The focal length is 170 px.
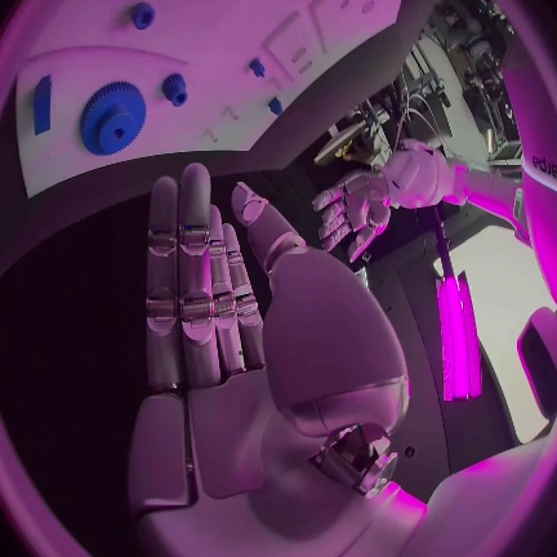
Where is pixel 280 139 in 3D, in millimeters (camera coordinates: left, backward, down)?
(-7, -441, -320)

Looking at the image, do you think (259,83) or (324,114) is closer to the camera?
(259,83)

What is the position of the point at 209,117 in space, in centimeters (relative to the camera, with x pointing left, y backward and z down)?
(9.6, -18.9, -17.7)

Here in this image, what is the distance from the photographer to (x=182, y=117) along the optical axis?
156 millimetres

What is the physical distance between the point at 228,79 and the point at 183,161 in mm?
141

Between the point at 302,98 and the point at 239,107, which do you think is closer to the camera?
the point at 239,107

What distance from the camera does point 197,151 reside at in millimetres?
244

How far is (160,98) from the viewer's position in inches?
4.36

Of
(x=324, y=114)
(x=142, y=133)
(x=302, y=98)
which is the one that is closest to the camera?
(x=142, y=133)

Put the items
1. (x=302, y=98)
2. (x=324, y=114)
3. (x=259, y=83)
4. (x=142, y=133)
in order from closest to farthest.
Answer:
(x=142, y=133), (x=259, y=83), (x=302, y=98), (x=324, y=114)

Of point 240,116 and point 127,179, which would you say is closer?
point 127,179

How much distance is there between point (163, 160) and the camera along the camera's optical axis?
0.652 ft

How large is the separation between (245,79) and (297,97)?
16.1 centimetres

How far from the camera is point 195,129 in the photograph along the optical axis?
0.190 meters

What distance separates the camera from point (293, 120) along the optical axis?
366 mm

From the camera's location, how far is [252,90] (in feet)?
0.630

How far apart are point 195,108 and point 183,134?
0.126ft

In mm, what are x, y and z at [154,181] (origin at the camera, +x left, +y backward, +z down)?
(204, -224, -126)

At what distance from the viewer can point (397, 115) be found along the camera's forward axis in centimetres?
56.8

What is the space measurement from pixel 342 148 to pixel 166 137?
1.930 meters

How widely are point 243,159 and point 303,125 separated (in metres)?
0.207

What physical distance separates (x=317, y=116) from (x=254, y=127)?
263 millimetres

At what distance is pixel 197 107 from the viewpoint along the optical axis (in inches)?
6.22
